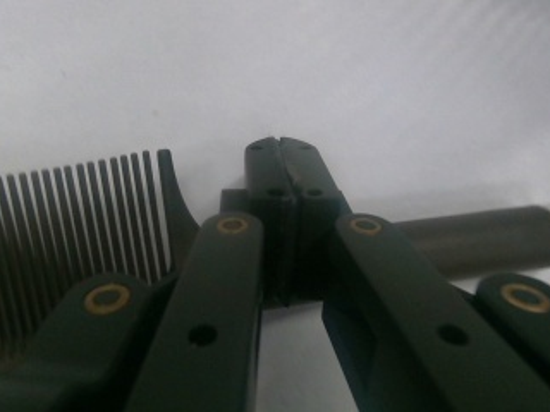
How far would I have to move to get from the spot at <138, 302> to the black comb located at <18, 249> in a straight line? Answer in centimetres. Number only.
6

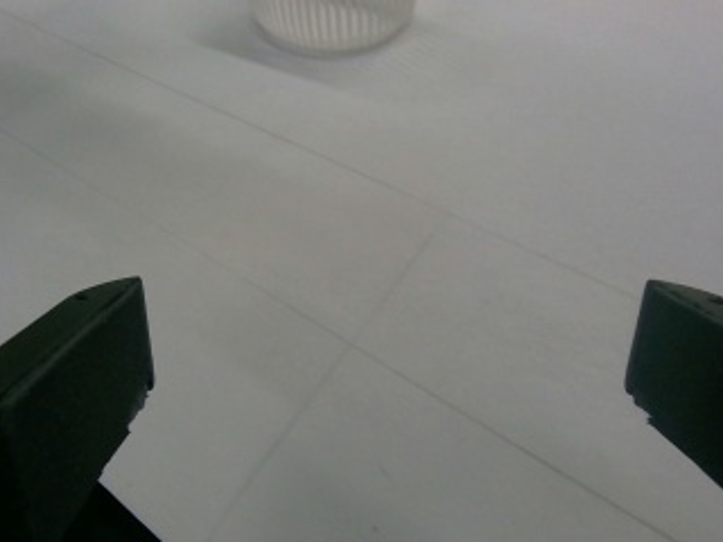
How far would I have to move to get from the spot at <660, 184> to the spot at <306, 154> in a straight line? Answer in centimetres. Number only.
20

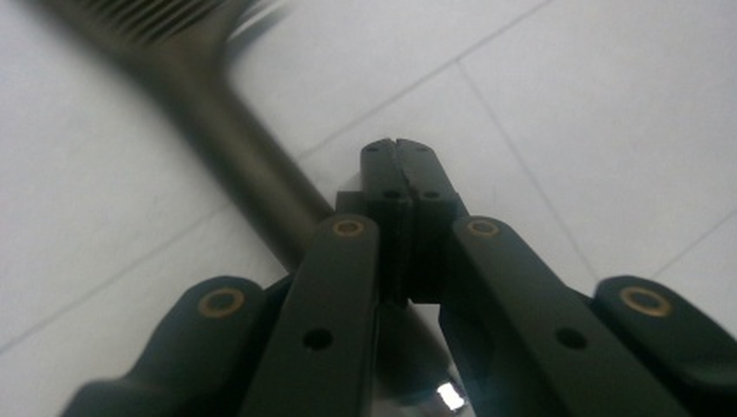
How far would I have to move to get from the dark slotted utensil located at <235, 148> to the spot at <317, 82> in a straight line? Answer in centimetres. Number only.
3

